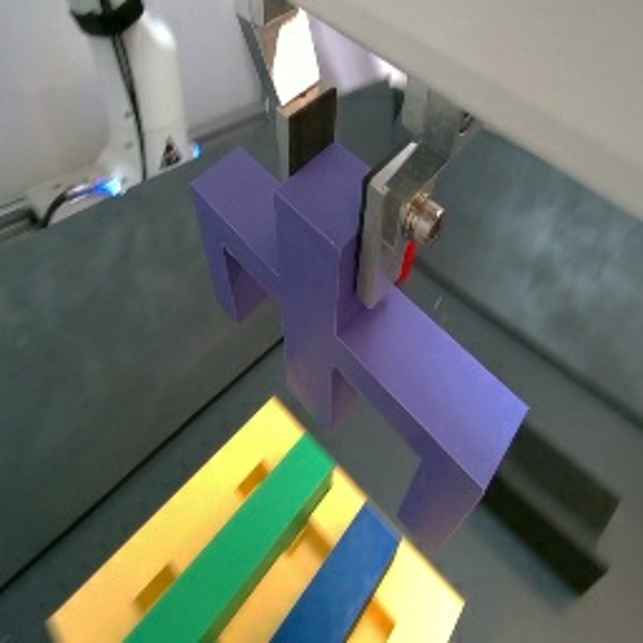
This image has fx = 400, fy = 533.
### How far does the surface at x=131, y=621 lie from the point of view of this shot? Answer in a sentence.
The surface at x=131, y=621 lies at roughly 11.7 inches from the camera.

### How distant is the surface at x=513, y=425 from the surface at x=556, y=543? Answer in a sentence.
Between the surface at x=556, y=543 and the surface at x=513, y=425, the distance is 13.0 inches.

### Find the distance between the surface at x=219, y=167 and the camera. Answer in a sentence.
The estimated depth of the surface at x=219, y=167 from the camera is 7.4 inches.

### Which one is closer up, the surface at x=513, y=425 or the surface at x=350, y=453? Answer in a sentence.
The surface at x=513, y=425 and the surface at x=350, y=453 differ in depth, and the closer of them is the surface at x=513, y=425.

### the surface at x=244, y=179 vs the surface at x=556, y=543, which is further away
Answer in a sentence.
Of the surface at x=244, y=179 and the surface at x=556, y=543, the camera is farther from the surface at x=556, y=543.

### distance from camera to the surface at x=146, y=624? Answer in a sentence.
The distance from the camera to the surface at x=146, y=624 is 10.7 inches.

